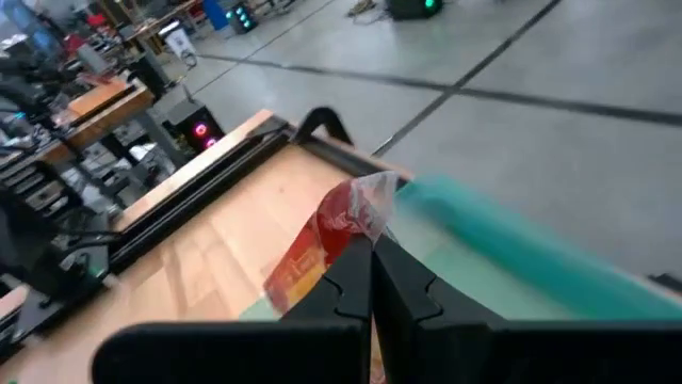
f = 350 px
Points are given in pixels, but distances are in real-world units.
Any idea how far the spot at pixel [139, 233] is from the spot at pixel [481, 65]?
226 centimeters
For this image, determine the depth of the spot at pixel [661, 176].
119 centimeters
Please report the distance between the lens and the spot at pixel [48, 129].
149 centimeters
